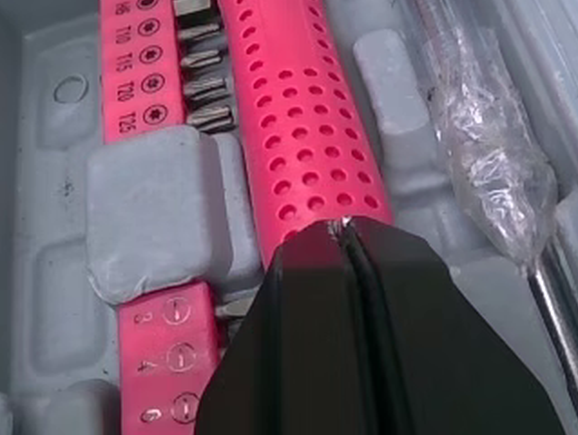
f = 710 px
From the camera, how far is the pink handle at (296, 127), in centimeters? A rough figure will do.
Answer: 12 centimeters
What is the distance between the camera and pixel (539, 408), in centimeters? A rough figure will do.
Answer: 6 centimeters
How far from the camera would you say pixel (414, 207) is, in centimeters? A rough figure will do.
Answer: 12 centimeters
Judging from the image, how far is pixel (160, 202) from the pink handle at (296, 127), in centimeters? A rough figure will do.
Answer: 3 centimeters
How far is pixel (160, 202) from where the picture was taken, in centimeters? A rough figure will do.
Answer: 12 centimeters
